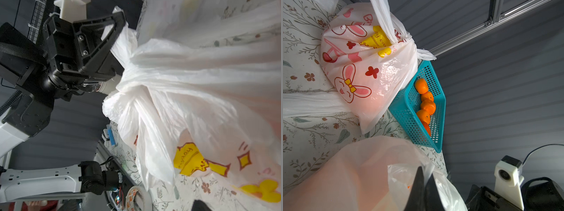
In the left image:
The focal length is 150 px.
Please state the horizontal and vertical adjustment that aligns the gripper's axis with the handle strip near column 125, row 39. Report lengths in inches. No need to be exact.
1 inch to the left, 4 inches up
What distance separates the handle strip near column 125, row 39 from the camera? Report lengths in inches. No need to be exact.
7 inches
